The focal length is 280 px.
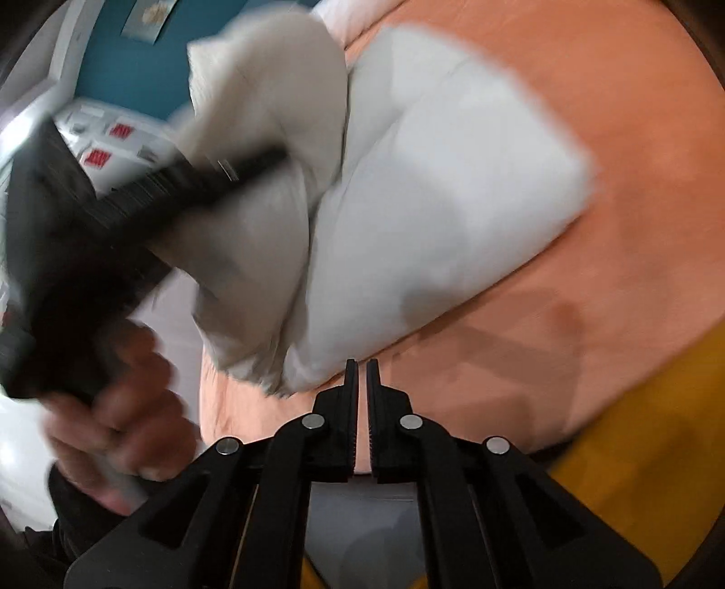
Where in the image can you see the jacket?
[431, 217]

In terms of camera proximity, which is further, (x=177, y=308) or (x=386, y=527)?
(x=177, y=308)

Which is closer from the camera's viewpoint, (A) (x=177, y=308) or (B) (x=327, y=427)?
(B) (x=327, y=427)

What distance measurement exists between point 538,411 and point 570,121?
0.191 meters

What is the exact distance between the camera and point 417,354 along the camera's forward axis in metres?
0.187

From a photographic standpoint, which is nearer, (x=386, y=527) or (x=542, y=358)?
(x=542, y=358)

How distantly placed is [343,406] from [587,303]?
5.07 inches

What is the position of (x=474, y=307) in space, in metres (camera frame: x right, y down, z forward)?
(0.067, 0.007, 0.163)

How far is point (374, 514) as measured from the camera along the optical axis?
0.548 feet

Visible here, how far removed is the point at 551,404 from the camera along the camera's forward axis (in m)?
0.110

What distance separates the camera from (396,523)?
0.151 metres

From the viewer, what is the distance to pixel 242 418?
14.52 inches

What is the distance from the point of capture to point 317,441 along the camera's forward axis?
0.073m

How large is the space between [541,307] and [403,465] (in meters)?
0.114

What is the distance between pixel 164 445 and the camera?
104mm

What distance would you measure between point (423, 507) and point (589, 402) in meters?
0.107

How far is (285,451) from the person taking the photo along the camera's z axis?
2.50 inches

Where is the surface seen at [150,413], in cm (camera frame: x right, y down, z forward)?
(-11.2, 6.1, 10.3)
